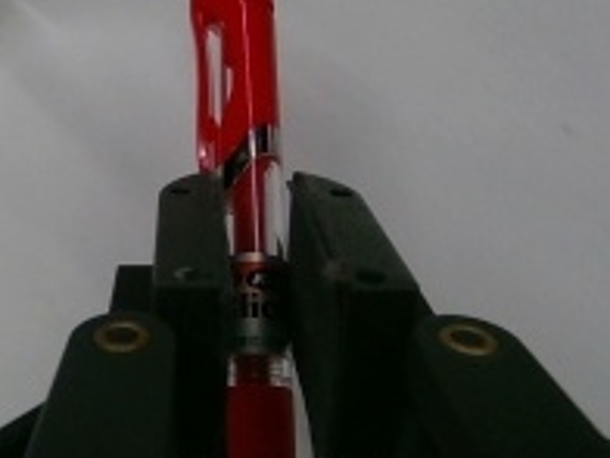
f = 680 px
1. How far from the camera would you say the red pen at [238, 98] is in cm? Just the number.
9.7
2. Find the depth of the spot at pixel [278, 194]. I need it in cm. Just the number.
9.7
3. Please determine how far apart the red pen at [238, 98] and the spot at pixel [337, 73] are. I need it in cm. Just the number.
8.6
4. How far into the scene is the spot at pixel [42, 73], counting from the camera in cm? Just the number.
16.9
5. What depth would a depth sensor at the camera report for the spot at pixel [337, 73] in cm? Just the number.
17.8
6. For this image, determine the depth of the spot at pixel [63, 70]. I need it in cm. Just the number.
17.1
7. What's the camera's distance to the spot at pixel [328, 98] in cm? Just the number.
17.5
